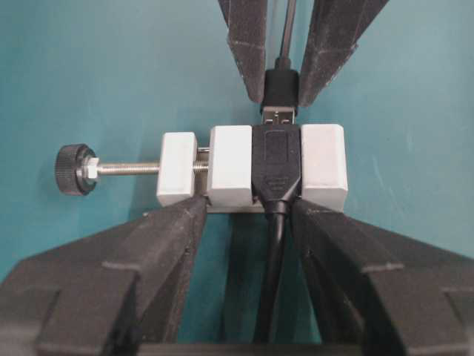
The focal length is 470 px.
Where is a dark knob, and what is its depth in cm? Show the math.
Position in the image: (71, 181)
Edge pixels: (75, 144), (75, 195)
Apparent size = 195 − 144 = 51 px
Actual size ≈ 1.7 cm
Distance from the camera = focal length × actual size / apparent size = 470 × 1.7 / 51 = 15.7 cm
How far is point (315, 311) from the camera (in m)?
0.13
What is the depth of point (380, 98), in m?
0.18
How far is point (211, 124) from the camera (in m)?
0.19
